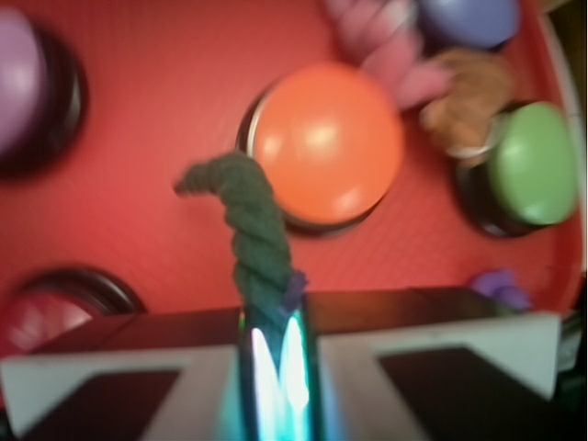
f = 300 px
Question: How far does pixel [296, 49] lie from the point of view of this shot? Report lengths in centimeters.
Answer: 17.3 centimeters

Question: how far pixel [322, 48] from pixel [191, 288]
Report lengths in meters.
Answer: 0.159 meters

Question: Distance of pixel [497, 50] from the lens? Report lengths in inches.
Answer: 6.4 inches

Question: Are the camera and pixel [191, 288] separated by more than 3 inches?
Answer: yes

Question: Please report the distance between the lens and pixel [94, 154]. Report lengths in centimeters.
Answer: 15.9 centimeters

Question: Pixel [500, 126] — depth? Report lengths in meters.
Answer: 0.153 meters

